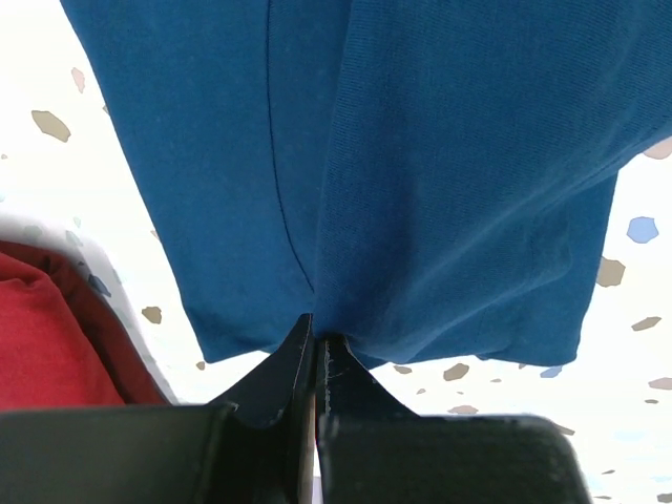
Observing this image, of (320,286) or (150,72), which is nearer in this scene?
(320,286)

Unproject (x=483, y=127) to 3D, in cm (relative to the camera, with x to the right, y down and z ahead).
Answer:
(4.8, -4.4, 13.9)

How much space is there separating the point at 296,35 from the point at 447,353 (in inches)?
6.60

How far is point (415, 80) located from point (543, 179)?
0.192 ft

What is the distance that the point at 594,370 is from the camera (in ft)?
0.779

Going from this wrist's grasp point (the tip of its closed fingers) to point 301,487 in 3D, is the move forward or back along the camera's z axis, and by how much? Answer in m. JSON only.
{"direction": "back", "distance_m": 0.076}

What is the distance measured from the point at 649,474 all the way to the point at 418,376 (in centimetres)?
19.3

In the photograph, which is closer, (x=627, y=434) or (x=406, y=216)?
(x=406, y=216)

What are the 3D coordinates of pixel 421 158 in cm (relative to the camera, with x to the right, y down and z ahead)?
(2.7, -3.4, 14.1)

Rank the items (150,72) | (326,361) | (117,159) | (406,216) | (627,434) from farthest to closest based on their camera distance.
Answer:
1. (627,434)
2. (117,159)
3. (150,72)
4. (406,216)
5. (326,361)

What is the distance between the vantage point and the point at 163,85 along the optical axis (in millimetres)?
169

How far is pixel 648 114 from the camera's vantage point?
135mm

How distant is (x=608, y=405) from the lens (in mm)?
255

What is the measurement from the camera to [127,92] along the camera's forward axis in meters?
0.173

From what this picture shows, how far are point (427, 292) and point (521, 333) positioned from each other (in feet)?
0.258

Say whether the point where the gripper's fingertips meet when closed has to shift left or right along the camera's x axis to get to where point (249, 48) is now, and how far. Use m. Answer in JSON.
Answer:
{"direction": "left", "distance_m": 0.027}

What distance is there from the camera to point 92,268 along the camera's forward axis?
0.256 metres

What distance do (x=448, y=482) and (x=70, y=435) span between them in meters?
0.030

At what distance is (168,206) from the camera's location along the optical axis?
0.208 meters

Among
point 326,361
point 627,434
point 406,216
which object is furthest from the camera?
point 627,434

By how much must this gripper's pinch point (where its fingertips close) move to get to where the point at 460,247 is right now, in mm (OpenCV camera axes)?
(53, -28, 9)

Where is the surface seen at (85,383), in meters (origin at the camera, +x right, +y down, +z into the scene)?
(-0.158, 0.079, 0.248)

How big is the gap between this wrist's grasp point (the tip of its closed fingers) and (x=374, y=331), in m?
0.020

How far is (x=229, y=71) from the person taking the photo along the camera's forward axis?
161mm

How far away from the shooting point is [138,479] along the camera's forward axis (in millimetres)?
30

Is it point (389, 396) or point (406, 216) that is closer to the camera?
point (389, 396)

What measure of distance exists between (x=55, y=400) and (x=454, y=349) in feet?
0.775
